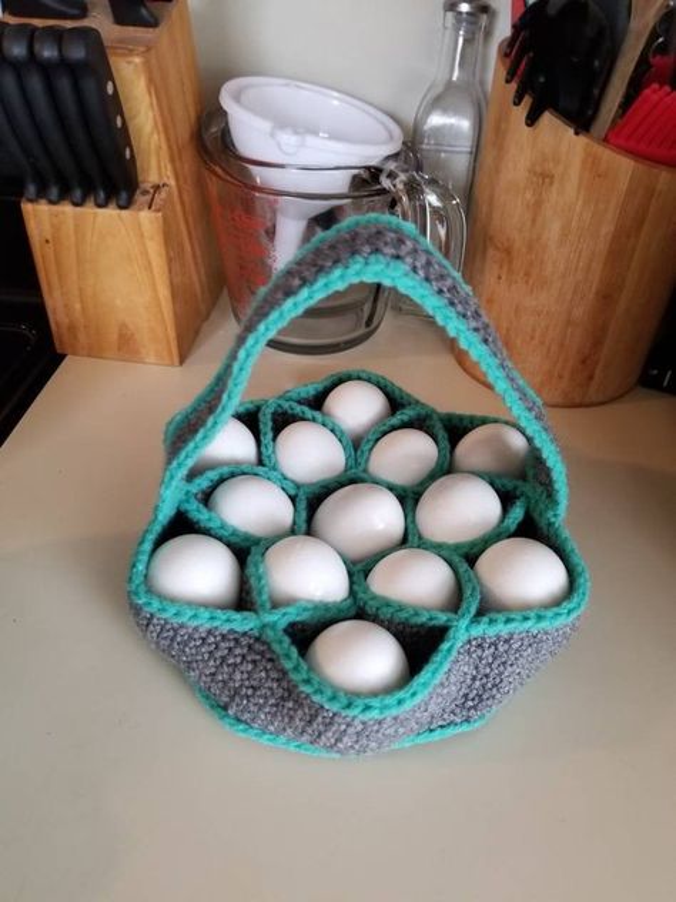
By my estimate, the white egg seen at <360, 658> is 59 cm from the camera.
Relative to the camera, the basket handle seen at <340, 271> sits at a depth of 57 cm.
The point at <638, 702> is at a depth of 68 cm.
The point at <196, 571> lies at roughly 63 cm from the camera.
The kitchen knife seen at <101, 109> lies at roughly 77 cm from the camera.
Comparing the point at <649, 387> and the point at <301, 588>, the more distant object is the point at <649, 387>.
